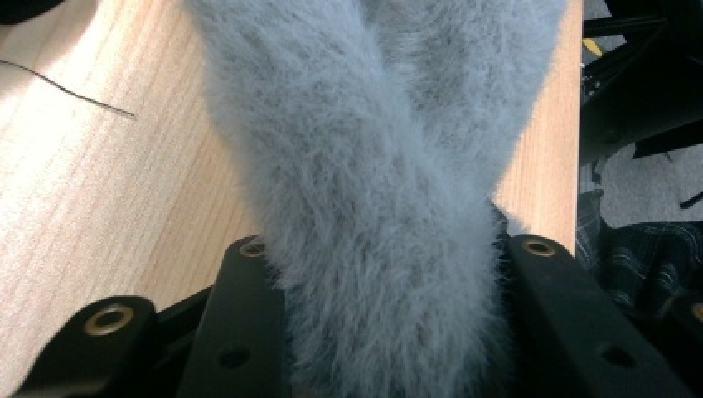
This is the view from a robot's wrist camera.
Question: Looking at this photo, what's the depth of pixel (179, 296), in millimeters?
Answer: 102

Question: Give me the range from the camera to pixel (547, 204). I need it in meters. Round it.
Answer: 0.16

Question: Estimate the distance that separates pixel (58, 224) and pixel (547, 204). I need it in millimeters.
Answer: 176

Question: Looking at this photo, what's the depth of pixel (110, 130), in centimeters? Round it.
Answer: 11

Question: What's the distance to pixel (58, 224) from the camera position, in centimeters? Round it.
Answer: 10

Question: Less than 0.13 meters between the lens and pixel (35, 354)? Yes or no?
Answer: yes

